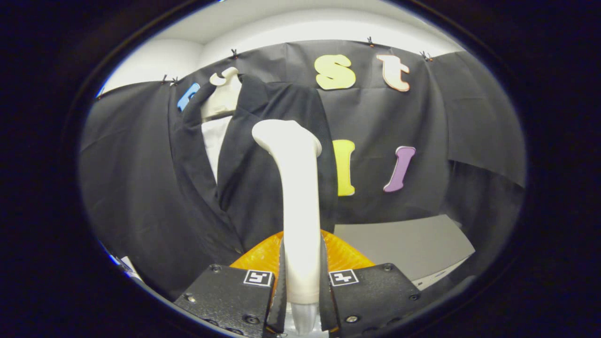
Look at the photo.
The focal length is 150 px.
the black jacket seen at <263, 155> observed depth (centimetres) ... 27.2
the white mannequin torso seen at <220, 101>/the grey tabletop seen at <404, 244> farther from lens ... grey tabletop
depth reading for the white shirt seen at <214, 141> (centimetres) ... 27.5
point <382, 123> camera range (centimetres) ... 59.9
point <257, 258> range from camera (centimetres) ... 8.7
